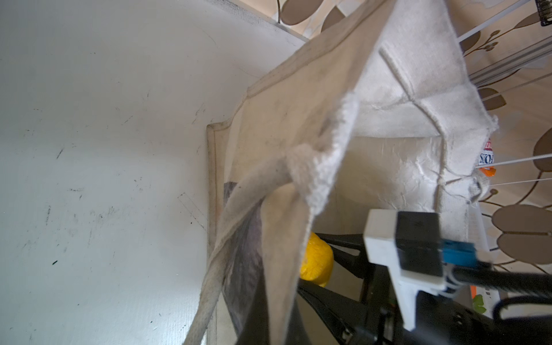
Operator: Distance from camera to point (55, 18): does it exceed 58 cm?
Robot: No
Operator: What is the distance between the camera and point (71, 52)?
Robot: About 26.0 cm
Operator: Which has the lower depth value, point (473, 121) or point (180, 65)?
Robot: Point (473, 121)
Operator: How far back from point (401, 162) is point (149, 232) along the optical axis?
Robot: About 6.1 cm
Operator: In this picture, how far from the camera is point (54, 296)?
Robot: About 21.2 cm
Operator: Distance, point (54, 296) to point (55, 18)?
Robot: About 33.1 cm
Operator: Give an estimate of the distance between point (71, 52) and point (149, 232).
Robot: About 25.2 cm
